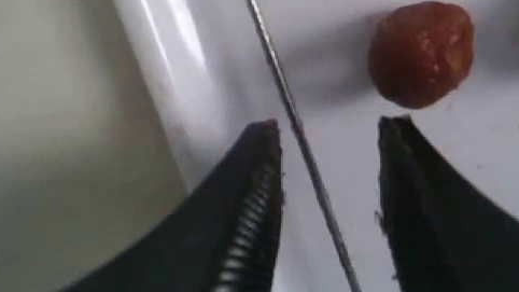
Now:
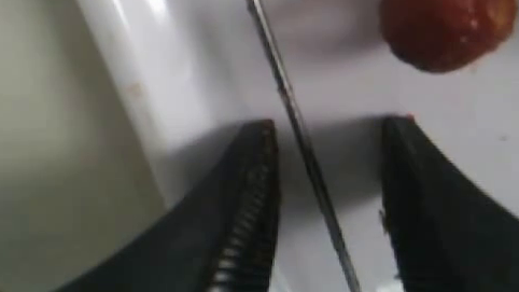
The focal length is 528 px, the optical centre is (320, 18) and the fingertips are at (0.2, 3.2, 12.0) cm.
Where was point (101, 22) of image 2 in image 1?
[153, 74]
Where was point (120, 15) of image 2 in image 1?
[168, 69]
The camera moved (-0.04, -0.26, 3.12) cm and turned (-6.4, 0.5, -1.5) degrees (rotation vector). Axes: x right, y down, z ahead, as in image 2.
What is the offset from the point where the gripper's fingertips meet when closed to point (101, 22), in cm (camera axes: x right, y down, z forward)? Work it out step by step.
Match in image 1: (153, 74)
Lens distortion: small
Corrected for the turn = (153, 74) rotated by (6.4, -0.5, 1.5) degrees = (148, 10)
Shift in x = 148 − 101 = 47 px
Pixels from centre = 148 − 320 = -172 px
Depth = (focal length × move right − pixels from centre × move ahead) / shift = (528 × (-0.04) − (-172) × 3.12) / 47 = (-21.12 − (-536.64)) / 47 = 515.52 / 47 = 11.0 cm
Right of the camera = (x − centre x) × depth / focal length = (101 − 320) × 11.0 / 528 = -4.6 cm
Down from the camera = (y − centre y) × depth / focal length = (22 − 18) × 11.0 / 528 = 0.1 cm
Offset = (right, down, depth) − fingertips = (-4.6, 0.1, 11.0) − (0.2, 3.2, 12.0) = (-4.8, -3.1, -1.0) cm
Would the fingertips close on that exact spot? no
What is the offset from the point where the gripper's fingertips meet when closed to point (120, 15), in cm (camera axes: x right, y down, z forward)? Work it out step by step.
Match in image 1: (168, 69)
Lens distortion: small
Corrected for the turn = (168, 69) rotated by (6.4, -0.5, 1.5) degrees = (163, 6)
Shift in x = 163 − 120 = 43 px
Pixels from centre = 163 − 320 = -157 px
Depth = (focal length × move right − pixels from centre × move ahead) / shift = (528 × (-0.04) − (-157) × 3.12) / 43 = (-21.12 − (-489.84)) / 43 = 468.72 / 43 = 10.9 cm
Right of the camera = (x − centre x) × depth / focal length = (120 − 320) × 10.9 / 528 = -4.1 cm
Down from the camera = (y − centre y) × depth / focal length = (15 − 18) × 10.9 / 528 = -0.1 cm
Offset = (right, down, depth) − fingertips = (-4.1, -0.1, 10.9) − (0.2, 3.2, 12.0) = (-4.3, -3.3, -1.1) cm
Would the fingertips close on that exact spot? no
